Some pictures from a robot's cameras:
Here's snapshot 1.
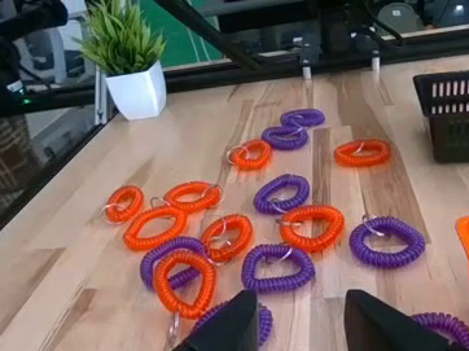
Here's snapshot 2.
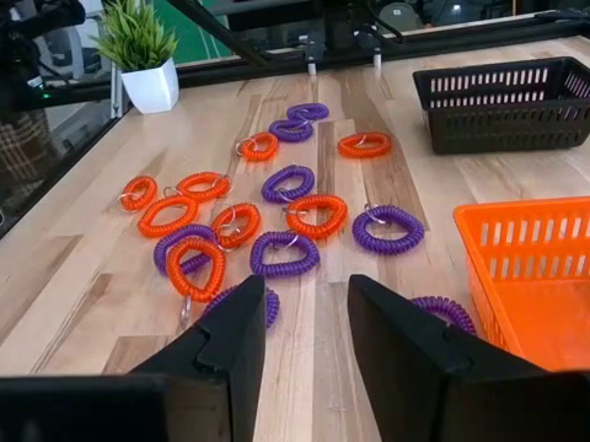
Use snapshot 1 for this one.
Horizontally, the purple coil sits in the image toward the right.
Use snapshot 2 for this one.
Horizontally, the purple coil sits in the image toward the right.
